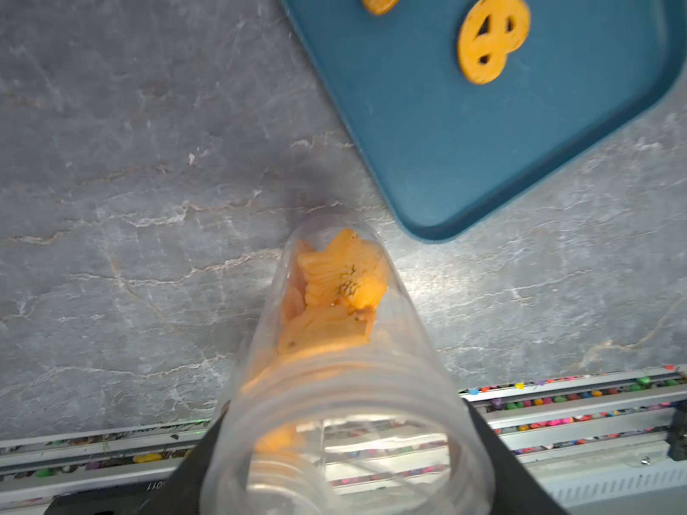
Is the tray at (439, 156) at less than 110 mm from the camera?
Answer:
no
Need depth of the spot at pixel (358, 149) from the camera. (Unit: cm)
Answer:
18.2 cm
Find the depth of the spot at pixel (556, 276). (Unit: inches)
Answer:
9.4 in
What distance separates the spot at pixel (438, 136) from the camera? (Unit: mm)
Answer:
192 mm
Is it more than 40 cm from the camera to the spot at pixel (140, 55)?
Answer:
no
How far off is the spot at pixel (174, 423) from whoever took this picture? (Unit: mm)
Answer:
237 mm
